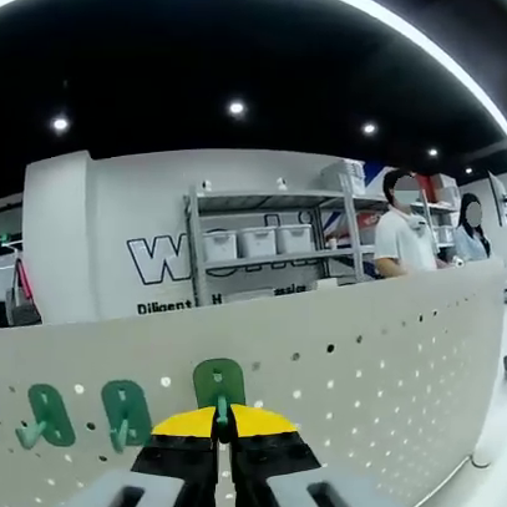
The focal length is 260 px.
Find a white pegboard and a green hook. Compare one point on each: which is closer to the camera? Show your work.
White pegboard: at (360, 378), depth ≈ 16.2 cm
Green hook: at (219, 386), depth ≈ 12.4 cm
Comparison: 12.4 < 16.2
Closer: green hook
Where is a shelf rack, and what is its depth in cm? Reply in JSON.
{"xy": [280, 258], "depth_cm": 215.3}
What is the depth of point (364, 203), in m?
2.507
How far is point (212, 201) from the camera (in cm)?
211.1
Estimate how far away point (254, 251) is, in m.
2.114
